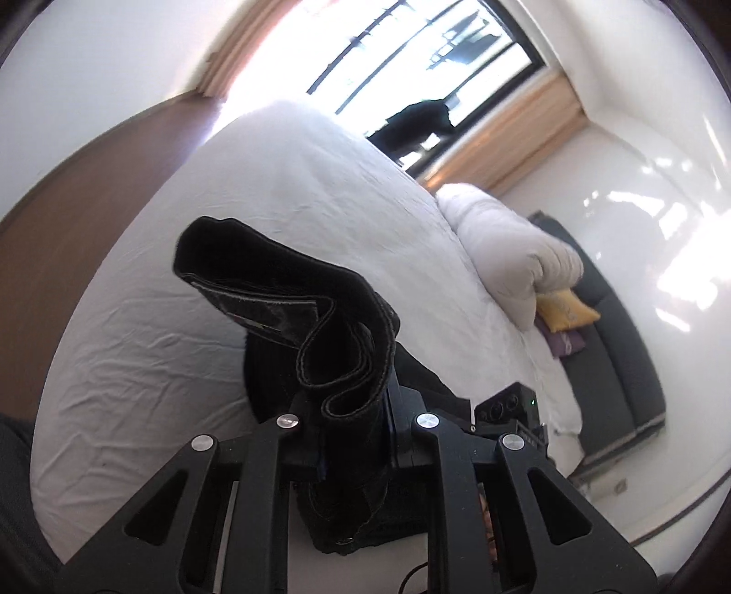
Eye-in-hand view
Prompt: Give the pixel coordinates of a yellow cushion. Format: JSON
Response: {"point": [564, 313]}

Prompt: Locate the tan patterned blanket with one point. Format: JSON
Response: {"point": null}

Prompt: Give a pixel on the rolled white duvet, and its distance along the optical axis in m. Format: JSON
Response: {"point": [507, 247], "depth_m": 1.19}

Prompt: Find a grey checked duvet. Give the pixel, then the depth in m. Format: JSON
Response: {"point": null, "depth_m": null}

